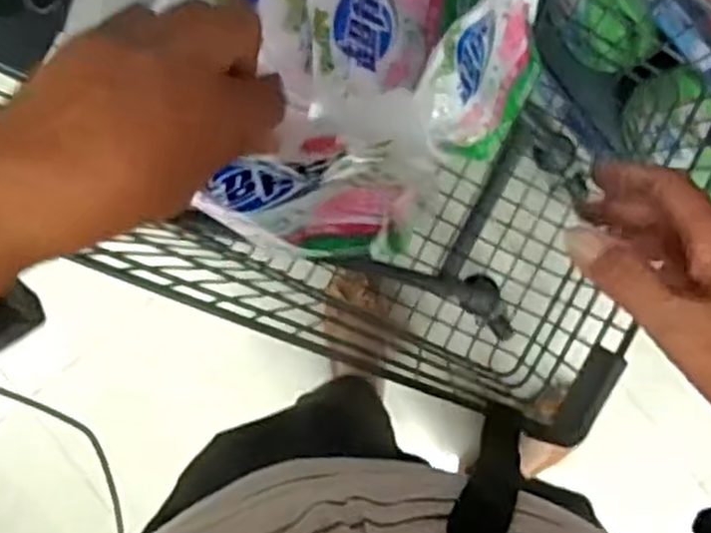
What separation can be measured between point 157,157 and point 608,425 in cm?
97.1

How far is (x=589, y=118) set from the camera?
3.865 feet

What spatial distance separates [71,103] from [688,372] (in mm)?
269

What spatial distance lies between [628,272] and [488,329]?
1.676 ft

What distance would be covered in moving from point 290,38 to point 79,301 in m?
0.79

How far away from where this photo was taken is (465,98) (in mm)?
667

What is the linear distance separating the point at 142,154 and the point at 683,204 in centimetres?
23.4

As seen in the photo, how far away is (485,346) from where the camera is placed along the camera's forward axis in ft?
2.79

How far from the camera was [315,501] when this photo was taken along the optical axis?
366 millimetres

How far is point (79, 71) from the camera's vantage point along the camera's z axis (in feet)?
1.00

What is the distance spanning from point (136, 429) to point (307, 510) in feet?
3.38

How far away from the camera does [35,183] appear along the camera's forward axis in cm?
29.8

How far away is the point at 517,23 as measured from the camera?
2.278ft

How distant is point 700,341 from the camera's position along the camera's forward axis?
321 mm

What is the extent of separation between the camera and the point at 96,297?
4.286 feet

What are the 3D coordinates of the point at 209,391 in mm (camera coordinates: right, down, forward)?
(-238, 207, 1342)

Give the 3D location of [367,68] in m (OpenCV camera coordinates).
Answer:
(0.012, -0.176, 0.698)

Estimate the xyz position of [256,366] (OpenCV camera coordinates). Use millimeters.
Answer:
(-161, 167, 1344)
